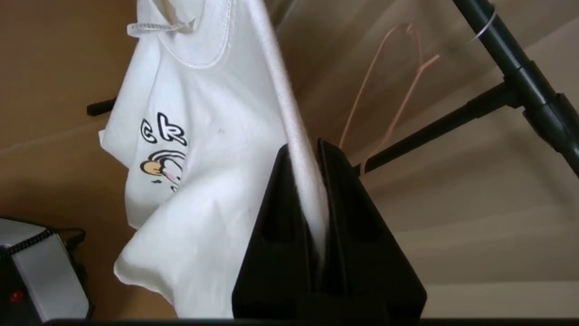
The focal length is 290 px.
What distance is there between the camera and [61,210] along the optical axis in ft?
3.212

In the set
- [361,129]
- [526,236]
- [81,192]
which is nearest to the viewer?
[526,236]

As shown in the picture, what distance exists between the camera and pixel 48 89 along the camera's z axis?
3.543 feet

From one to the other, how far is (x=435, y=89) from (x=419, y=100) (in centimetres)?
4.4

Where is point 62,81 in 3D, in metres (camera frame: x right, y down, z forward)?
(-0.879, -0.317, 1.117)

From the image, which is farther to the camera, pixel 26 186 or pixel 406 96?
pixel 26 186

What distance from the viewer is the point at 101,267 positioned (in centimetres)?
99.0

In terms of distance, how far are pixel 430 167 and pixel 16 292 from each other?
1.088 metres

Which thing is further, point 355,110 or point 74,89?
point 74,89

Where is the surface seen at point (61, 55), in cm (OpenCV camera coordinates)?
(-90.7, -42.6, 114.4)

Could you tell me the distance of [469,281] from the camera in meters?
0.712

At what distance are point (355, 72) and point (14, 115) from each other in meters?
1.161

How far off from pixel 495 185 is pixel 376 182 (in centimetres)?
28.6

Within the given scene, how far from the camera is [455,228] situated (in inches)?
26.20

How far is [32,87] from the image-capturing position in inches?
41.47

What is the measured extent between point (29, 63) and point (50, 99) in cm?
15.6

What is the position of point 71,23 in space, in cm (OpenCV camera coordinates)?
(-91.0, -58.4, 120.0)

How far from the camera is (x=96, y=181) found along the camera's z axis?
1065 mm

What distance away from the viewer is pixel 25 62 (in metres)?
1.067

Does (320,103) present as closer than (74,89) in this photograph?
Yes

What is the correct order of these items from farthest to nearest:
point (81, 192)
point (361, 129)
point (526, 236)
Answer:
point (81, 192) → point (361, 129) → point (526, 236)

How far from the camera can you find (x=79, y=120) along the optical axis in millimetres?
1100

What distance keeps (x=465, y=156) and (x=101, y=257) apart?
114.4 centimetres
